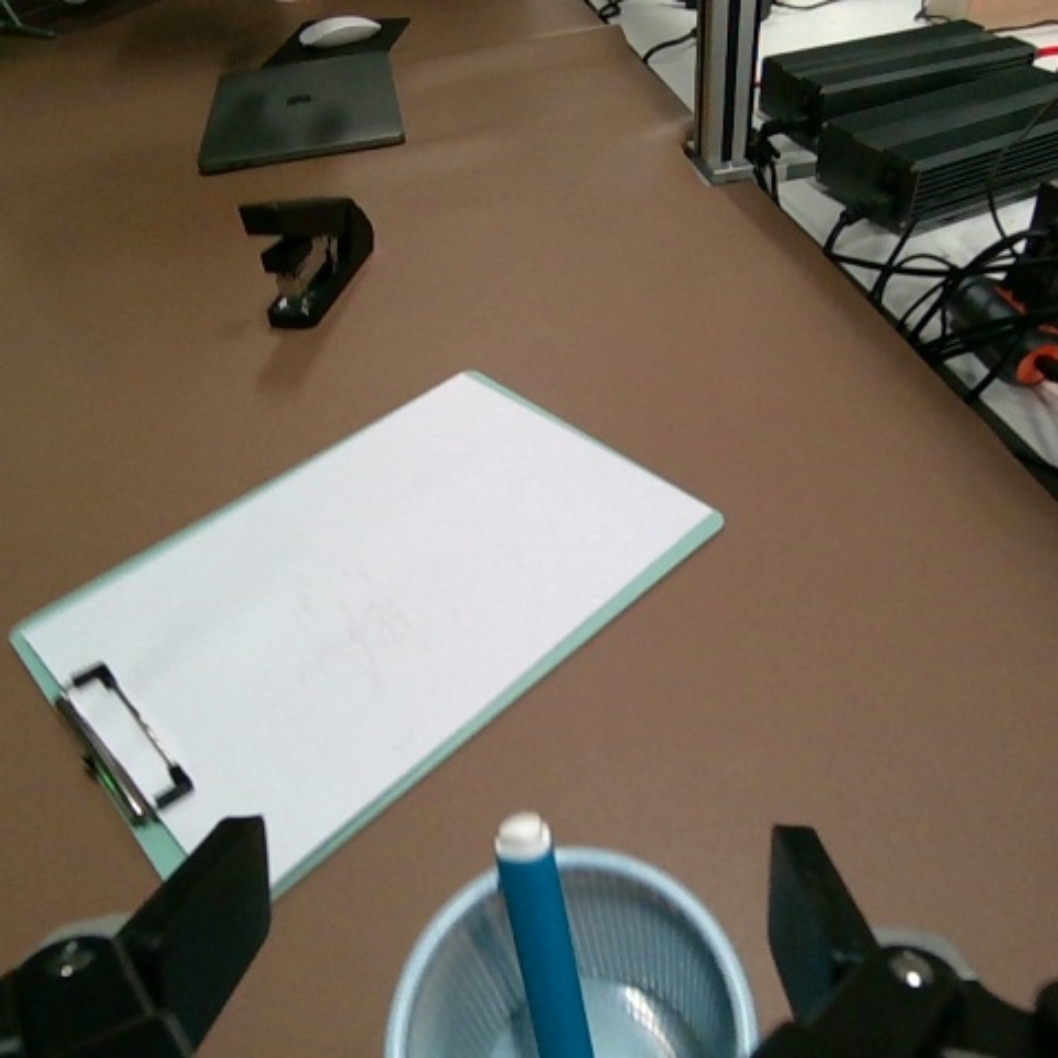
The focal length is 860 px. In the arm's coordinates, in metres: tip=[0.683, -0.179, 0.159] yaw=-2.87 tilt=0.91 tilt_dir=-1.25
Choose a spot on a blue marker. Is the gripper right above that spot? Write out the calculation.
Blue marker: pixel (538, 937)
Spot straight below the gripper: (563, 989)
Error right in the picture ≈ -0.005 m
Error up in the picture ≈ 0.009 m
Picture right, in the arm's axes = (cos(yaw), sin(yaw)) = (cos(-2.87), sin(-2.87)) = (-0.963, -0.268)
Picture up, in the arm's axes = (-sin(yaw), cos(yaw)) = (0.268, -0.963)
Move = error right × picture right + error up × picture up = -0.005 × (-0.963, -0.268) + 0.009 × (0.268, -0.963) = (0.007, -0.007) m
Target = tip + move = (0.683, -0.179) + (0.007, -0.007) = (0.690, -0.186) m
Distance to move = √(0.007² + (-0.007)²) = 0.010 m
Lined up (within 0.02 m)? 0.010 < 0.02, so yes
